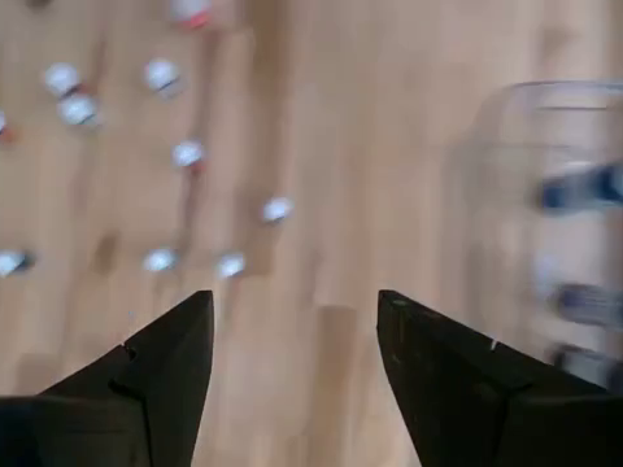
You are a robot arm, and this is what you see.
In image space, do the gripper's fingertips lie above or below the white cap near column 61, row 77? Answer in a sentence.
In the image, the gripper's fingertips are below the white cap near column 61, row 77.

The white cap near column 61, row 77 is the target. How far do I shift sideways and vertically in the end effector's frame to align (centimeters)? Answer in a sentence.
Aligning the claw with the white cap near column 61, row 77 in the gripper's own frame takes 18.2 centimetres left and 5.7 centimetres up.

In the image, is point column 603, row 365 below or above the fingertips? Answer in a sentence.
Point column 603, row 365 appears below the fingertips in the image.

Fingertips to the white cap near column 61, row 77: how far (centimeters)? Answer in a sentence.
Measured at the fingertips, my distance to the white cap near column 61, row 77 is 34.6 centimetres.

